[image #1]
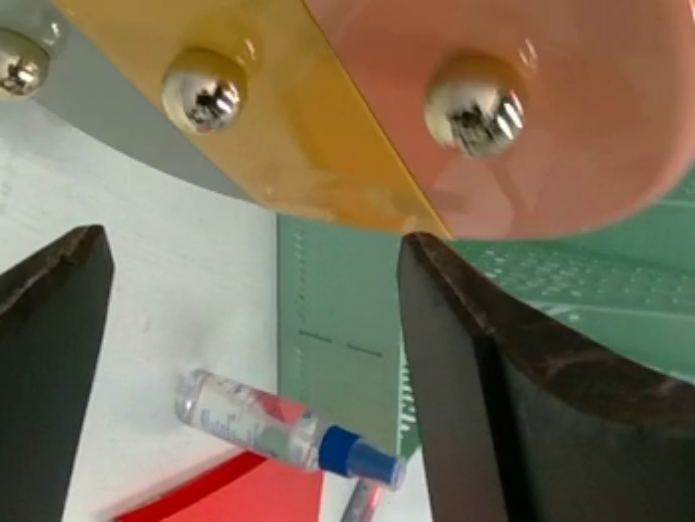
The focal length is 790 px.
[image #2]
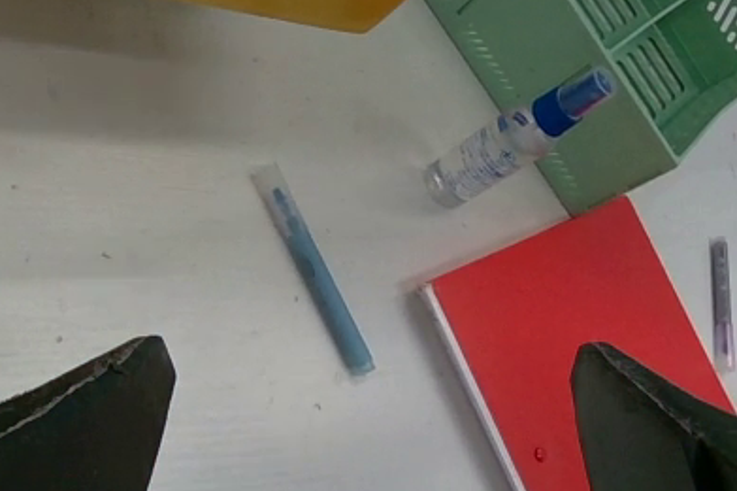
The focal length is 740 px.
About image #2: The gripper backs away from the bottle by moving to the left.
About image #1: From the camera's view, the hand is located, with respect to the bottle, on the right.
